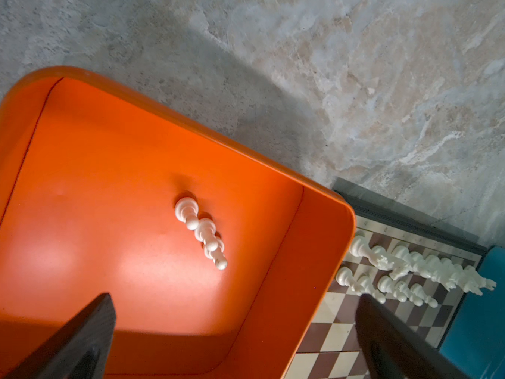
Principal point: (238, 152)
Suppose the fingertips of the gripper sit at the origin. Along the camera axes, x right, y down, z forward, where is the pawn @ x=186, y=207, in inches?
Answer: (-1.2, -0.9, 2.9)
